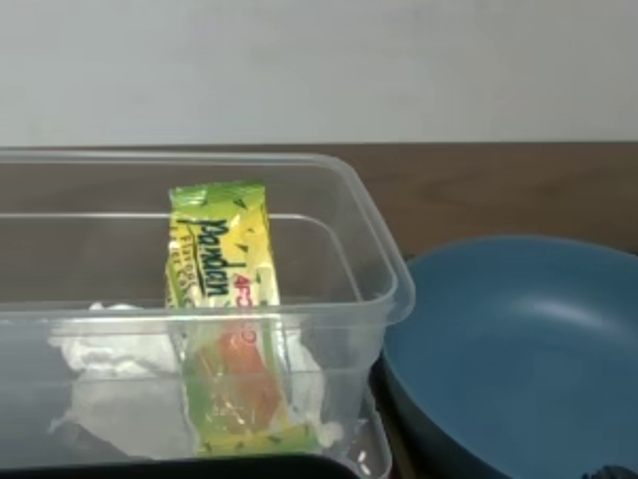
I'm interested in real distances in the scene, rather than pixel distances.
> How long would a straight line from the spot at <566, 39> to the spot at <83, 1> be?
16.6 inches
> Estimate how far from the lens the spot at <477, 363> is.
14.6 inches
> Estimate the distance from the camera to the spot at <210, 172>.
13.2 inches
